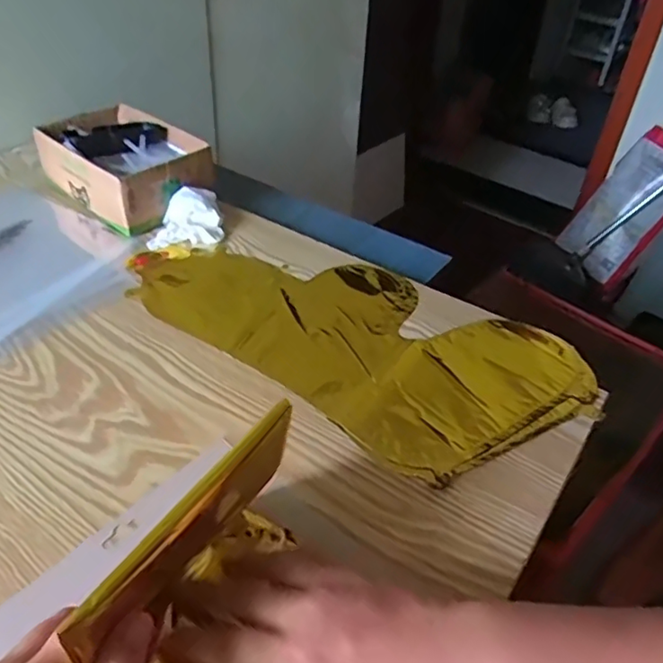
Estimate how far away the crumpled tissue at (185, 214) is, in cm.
65.8
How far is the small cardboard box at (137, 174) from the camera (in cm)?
70.8
